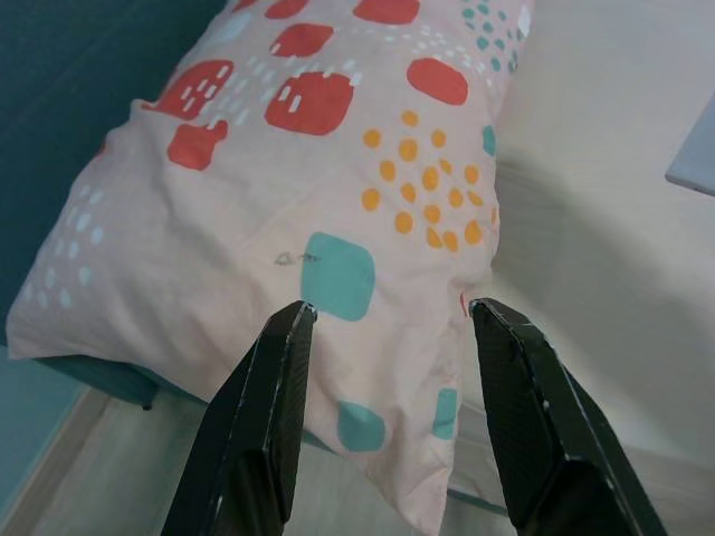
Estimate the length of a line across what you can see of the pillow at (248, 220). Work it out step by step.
Physical size ~ 33.5 cm
Endpoints: (73, 185), (490, 270)
Size in pixels = sqrt((490 - 73)**2 + (270 - 185)**2) = 426 px
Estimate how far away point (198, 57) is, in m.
0.433
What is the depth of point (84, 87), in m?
0.467
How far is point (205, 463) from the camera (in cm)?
6.6
